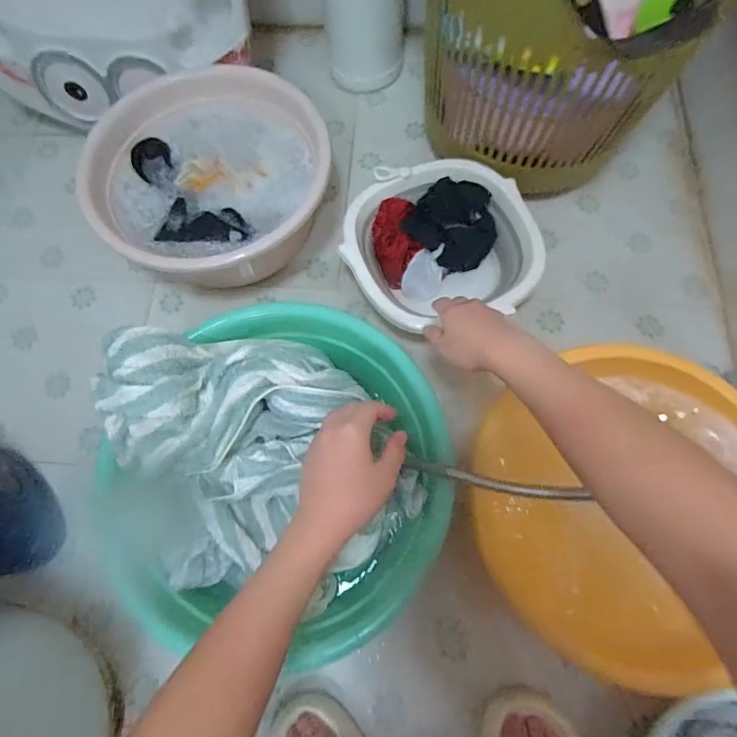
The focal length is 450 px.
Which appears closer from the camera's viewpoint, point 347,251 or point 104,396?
point 104,396

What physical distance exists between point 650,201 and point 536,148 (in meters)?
0.263

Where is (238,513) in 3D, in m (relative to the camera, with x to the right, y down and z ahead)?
(-0.144, 0.160, 0.497)

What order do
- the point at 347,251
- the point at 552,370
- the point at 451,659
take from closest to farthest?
the point at 552,370 < the point at 451,659 < the point at 347,251

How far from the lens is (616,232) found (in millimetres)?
735

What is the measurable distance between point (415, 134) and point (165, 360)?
62.3 centimetres

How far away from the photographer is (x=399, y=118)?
828 mm

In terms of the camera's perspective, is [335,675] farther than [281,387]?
Yes

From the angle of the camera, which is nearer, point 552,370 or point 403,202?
point 552,370

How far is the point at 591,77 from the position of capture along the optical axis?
514 mm

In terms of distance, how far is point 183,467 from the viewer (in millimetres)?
488

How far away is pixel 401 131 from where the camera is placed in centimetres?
82.4

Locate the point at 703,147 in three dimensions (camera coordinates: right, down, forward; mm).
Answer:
(543, -358, 727)

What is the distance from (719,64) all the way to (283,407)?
0.829 m

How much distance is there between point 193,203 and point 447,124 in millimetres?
402

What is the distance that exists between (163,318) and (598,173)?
74.5cm

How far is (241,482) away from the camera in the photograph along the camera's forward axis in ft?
1.524

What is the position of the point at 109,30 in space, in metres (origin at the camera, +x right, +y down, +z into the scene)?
(-0.383, -0.500, 0.662)

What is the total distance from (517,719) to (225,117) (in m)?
0.905

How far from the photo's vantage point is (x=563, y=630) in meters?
0.507

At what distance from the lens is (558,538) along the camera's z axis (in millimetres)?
543

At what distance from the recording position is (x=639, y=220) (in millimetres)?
737

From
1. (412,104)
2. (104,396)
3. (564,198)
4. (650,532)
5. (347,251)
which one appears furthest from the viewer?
(412,104)
